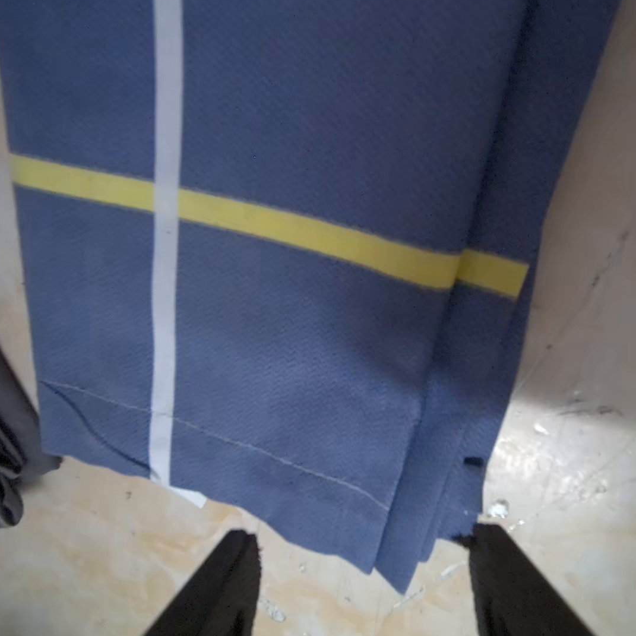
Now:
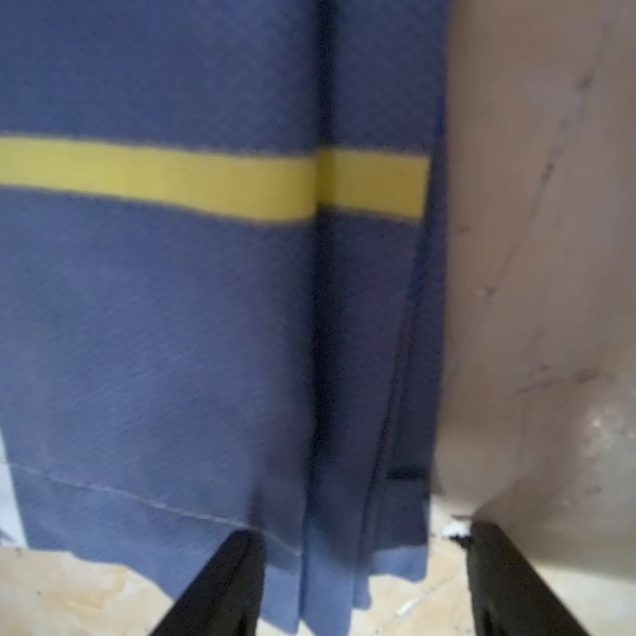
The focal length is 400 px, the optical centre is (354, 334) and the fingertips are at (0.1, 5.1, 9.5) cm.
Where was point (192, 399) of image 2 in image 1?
[329, 388]
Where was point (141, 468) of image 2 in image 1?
[279, 433]
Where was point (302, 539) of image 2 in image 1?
[393, 498]
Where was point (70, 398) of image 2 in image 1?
[239, 376]
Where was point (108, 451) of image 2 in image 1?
[256, 418]
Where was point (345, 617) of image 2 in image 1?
[413, 563]
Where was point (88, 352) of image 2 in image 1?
[262, 346]
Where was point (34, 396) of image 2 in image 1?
[211, 372]
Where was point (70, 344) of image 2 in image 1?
[250, 339]
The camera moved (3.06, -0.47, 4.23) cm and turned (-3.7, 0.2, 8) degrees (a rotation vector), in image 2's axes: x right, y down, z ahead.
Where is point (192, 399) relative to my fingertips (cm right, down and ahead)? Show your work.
Match in image 1: (329, 388)
Lens distortion: small
With the camera's turn undone = (329, 388) rotated by (3.7, -0.2, -8) degrees = (334, 365)
Disparity in x = 334 - 192 = 142 px
Pixels from centre = 334 - 354 = -20 px
Depth = (focal length * move right - pixels from centre * move ahead) / disparity = (400 * 3.06 - (-20) * 4.23) / 142 = (1224 - (-84.6)) / 142 = 1308.6 / 142 = 9.2 cm
Right of the camera = (x - centre x) * depth / focal length = (192 - 354) * 9.2 / 400 = -3.7 cm
Down from the camera = (y - centre y) * depth / focal length = (399 - 334) * 9.2 / 400 = 1.5 cm
From the fingertips = (right, down, depth) - fingertips = (-3.7, 1.5, 9.2) - (0.1, 5.1, 9.5) = (-3.8, -3.6, -0.3) cm
Would the fingertips close on that exact spot? no
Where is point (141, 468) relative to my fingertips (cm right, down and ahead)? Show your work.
Match in image 1: (279, 433)
Lens distortion: small
With the camera's turn undone = (279, 433) rotated by (3.7, -0.2, -8) degrees = (291, 415)
Disparity in x = 291 - 141 = 150 px
Pixels from centre = 291 - 354 = -63 px
Depth = (focal length * move right - pixels from centre * move ahead) / disparity = (400 * 3.06 - (-63) * 4.23) / 150 = (1224 - (-266.49)) / 150 = 1490.49 / 150 = 9.9 cm
Right of the camera: about -5.3 cm
Down from the camera: about 3.1 cm
From the fingertips = (right, down, depth) - fingertips = (-5.3, 3.1, 9.9) - (0.1, 5.1, 9.5) = (-5.4, -2.0, 0.4) cm
Would the fingertips close on that exact spot? no
